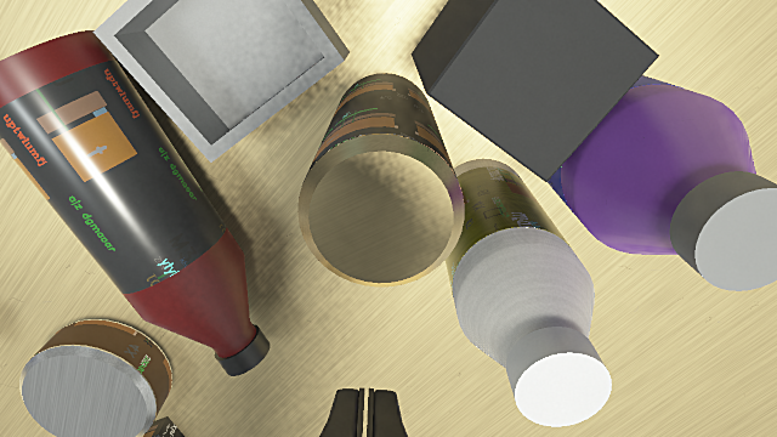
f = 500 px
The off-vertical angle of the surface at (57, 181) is 82 degrees.
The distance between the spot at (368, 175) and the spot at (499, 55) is 5.4cm.
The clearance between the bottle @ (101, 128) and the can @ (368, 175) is 7.5cm.
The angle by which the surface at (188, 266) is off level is 38 degrees.
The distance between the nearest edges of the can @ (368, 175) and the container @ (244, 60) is 1.4cm.
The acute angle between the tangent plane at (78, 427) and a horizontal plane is 0 degrees.
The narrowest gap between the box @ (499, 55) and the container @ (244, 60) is 3.2cm.
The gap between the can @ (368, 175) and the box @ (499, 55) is 1.1cm.
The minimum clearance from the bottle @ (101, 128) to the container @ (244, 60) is 0.5cm.
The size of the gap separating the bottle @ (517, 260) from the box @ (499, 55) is 2.8cm.
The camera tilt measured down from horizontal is 66 degrees.
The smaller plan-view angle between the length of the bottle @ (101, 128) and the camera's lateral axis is 65 degrees.
